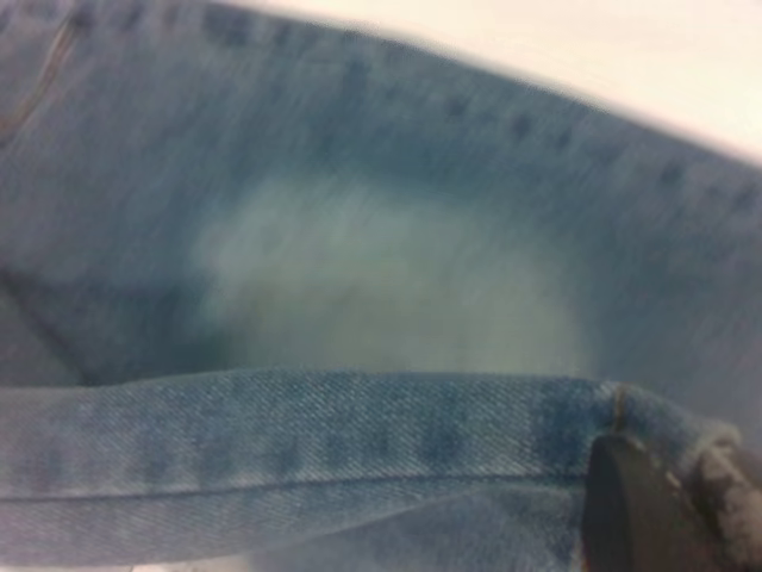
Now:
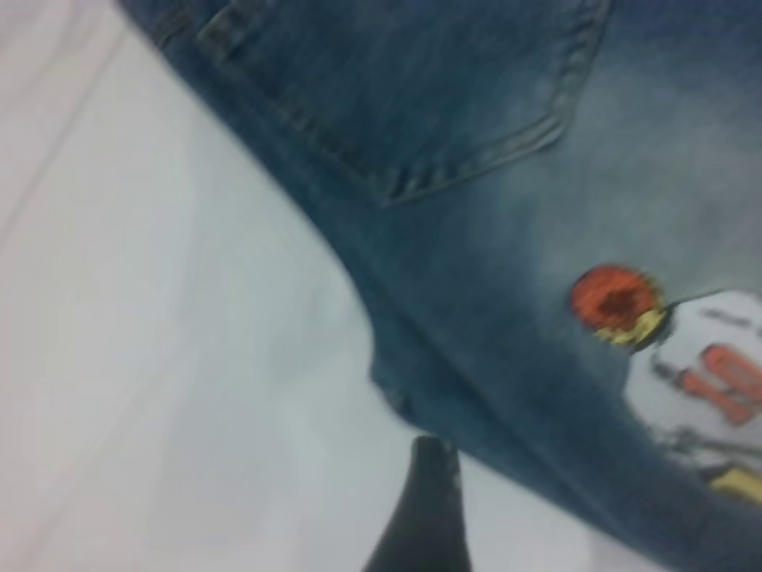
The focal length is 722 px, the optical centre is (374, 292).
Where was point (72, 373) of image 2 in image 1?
out of view
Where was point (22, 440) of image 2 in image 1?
out of view
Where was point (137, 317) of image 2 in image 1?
out of view
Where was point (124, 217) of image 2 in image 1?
out of view
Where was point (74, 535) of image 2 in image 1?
out of view
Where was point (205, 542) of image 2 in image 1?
out of view
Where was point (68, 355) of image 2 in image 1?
out of view
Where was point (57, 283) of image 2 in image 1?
out of view
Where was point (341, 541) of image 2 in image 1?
out of view
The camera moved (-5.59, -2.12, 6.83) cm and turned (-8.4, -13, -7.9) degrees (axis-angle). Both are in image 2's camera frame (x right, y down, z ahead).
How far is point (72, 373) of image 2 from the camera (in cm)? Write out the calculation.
Same point in image 1: out of view, so can't triangulate
Depth ≈ 33.9 cm
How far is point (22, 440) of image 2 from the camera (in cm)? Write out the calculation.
Same point in image 1: out of view, so can't triangulate
Depth ≈ 34.0 cm
